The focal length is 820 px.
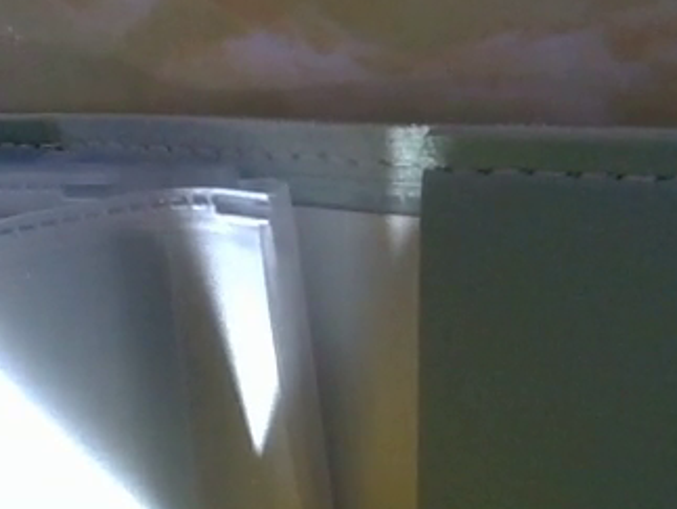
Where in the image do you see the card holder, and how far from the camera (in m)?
(627, 369), 0.068 m

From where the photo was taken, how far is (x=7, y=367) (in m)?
0.090

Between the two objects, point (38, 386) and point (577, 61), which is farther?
point (38, 386)

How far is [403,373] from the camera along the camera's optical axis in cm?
7.8

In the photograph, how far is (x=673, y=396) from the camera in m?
0.067

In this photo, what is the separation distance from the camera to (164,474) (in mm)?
92

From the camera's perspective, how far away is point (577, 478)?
72 millimetres

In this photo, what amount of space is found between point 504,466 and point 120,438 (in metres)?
0.043

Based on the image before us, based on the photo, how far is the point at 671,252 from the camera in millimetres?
65

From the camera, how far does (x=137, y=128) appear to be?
3.33 inches

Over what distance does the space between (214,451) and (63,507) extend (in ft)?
0.086

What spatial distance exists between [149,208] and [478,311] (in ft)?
0.111

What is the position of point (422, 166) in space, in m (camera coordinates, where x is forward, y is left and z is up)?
(0.072, -0.007, 0.007)

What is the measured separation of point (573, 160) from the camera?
67mm

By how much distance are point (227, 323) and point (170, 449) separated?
0.019 m

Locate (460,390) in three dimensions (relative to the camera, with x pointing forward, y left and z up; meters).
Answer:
(0.075, -0.011, -0.012)

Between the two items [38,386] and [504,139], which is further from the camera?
[38,386]
